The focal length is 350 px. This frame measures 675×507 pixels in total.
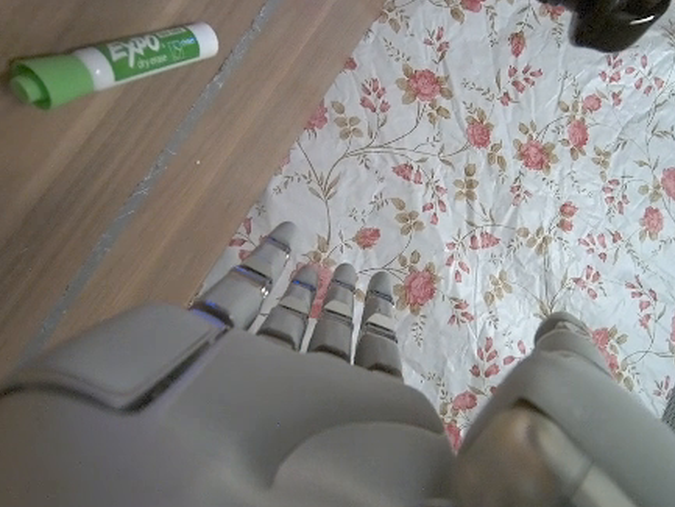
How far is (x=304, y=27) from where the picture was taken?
0.39 metres

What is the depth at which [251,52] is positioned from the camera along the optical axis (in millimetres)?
321

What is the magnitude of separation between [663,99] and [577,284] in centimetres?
41.2

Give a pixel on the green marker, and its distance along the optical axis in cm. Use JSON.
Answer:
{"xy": [105, 64], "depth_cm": 18.2}

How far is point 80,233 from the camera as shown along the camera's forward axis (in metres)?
0.25

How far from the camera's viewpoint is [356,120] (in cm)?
60.0

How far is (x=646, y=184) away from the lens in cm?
64.5

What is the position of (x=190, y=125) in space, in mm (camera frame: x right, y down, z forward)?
(-118, -95, 297)

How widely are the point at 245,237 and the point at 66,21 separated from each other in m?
0.39

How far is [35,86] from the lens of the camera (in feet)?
0.53

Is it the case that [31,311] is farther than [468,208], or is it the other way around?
[468,208]

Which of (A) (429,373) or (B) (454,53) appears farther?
(B) (454,53)

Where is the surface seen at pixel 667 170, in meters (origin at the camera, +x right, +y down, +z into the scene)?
(0.660, -0.152, 0.653)

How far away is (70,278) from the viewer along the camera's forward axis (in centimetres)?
26.1

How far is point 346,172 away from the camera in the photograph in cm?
58.7

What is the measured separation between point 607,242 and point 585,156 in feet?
0.51

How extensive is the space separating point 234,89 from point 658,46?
0.87 m

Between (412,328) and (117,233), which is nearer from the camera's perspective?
(117,233)
